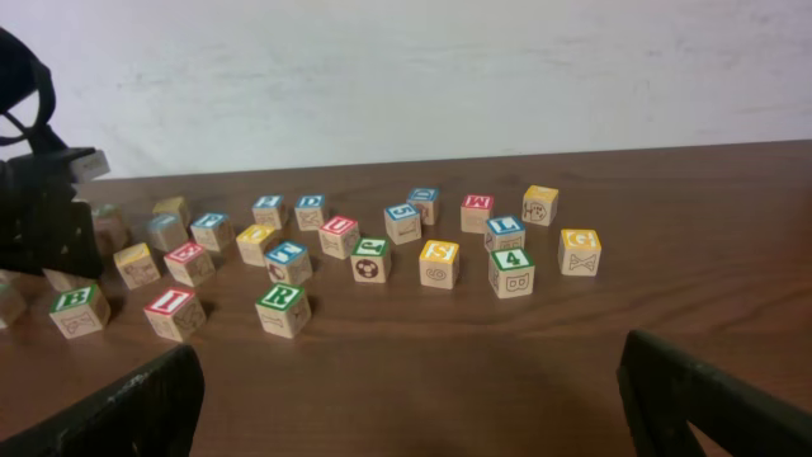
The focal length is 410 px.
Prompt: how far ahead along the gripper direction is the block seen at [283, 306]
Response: approximately 19 centimetres

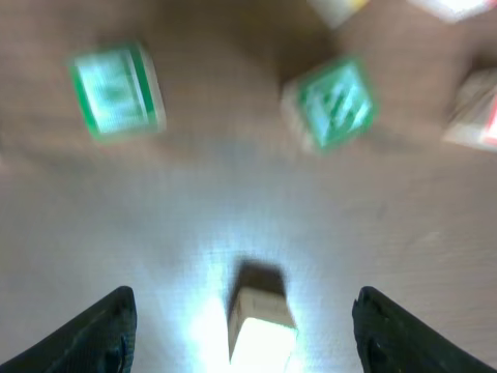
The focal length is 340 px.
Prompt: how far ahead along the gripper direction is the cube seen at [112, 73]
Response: approximately 8 centimetres

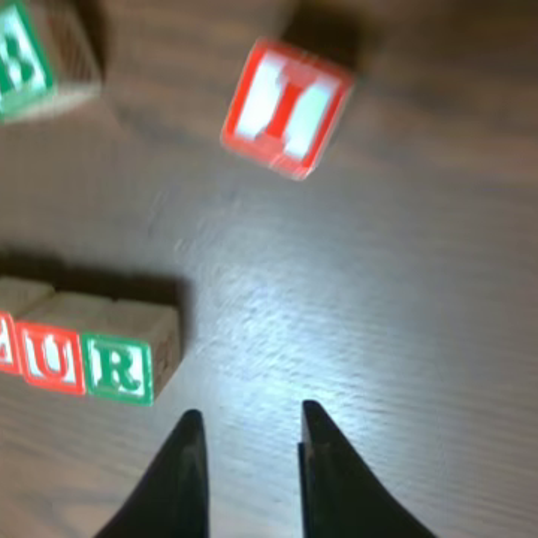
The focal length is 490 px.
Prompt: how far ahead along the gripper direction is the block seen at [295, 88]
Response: approximately 7 centimetres

